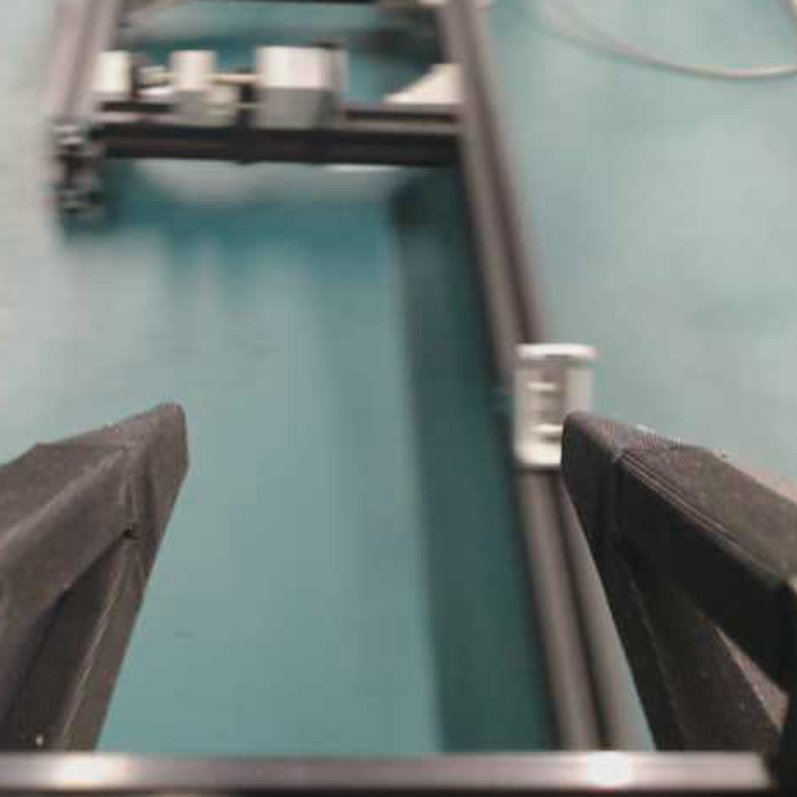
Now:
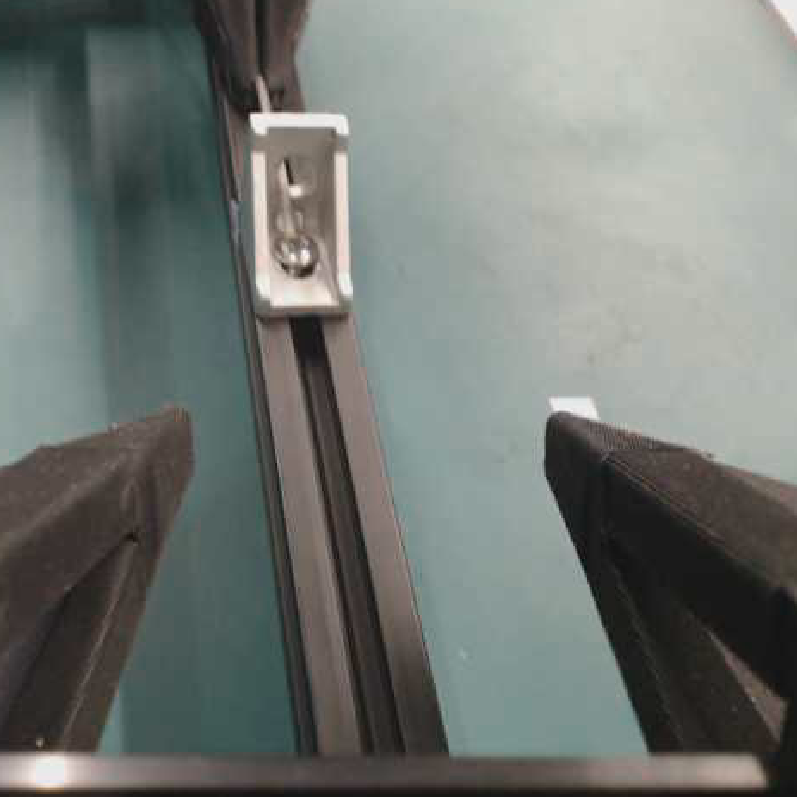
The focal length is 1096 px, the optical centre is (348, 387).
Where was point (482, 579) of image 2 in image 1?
hidden
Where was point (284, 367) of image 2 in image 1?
[539, 504]
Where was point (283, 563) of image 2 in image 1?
[542, 628]
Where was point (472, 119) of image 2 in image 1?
[651, 295]
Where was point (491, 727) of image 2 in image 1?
hidden
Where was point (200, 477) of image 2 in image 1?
[475, 565]
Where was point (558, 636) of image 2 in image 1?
hidden
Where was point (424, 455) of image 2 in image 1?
hidden
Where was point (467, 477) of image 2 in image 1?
hidden
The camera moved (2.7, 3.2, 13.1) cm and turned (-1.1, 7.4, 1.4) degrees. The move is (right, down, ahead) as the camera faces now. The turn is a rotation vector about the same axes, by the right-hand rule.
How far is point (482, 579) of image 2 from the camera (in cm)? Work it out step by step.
Same point in image 1: hidden, so can't triangulate
Depth ≈ 22.4 cm
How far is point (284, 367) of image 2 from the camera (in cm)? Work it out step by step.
Same point in image 1: (539, 504)
Lens distortion: small
Corrected for the turn = (539, 504) rotated by (1.1, -7.4, -1.4) degrees = (398, 478)
Shift in x = 398 − 284 = 114 px
Pixels from centre = 398 − 348 = 50 px
Depth = (focal length × move right − pixels from centre × move ahead) ÷ shift = (1096 × 2.7 − 50 × 13.1) ÷ 114 = (2959.2 − 655) ÷ 114 = 2304.2 ÷ 114 = 20.2 cm
